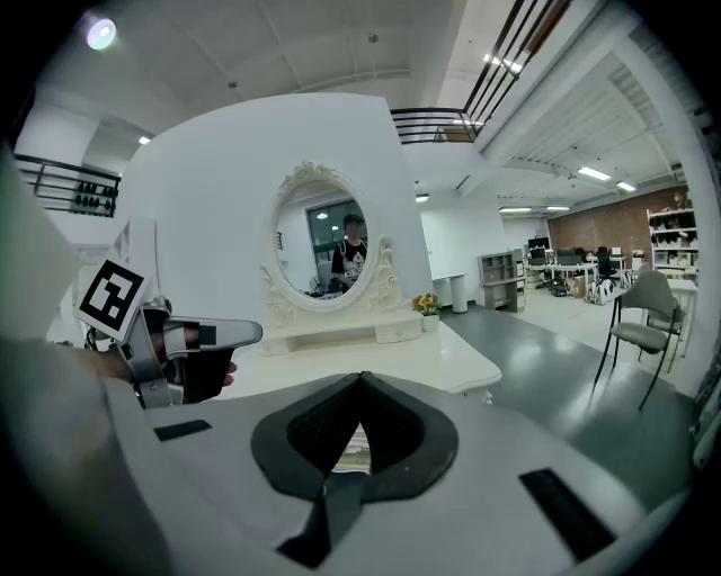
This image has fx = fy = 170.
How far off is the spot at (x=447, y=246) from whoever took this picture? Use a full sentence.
The estimated depth of the spot at (x=447, y=246) from the camera is 323.3 centimeters.
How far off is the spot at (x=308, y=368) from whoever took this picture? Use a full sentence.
The estimated depth of the spot at (x=308, y=368) from the camera is 51.8 centimeters.
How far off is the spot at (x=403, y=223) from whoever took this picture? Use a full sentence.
The estimated depth of the spot at (x=403, y=223) from the camera is 70.7 centimeters.
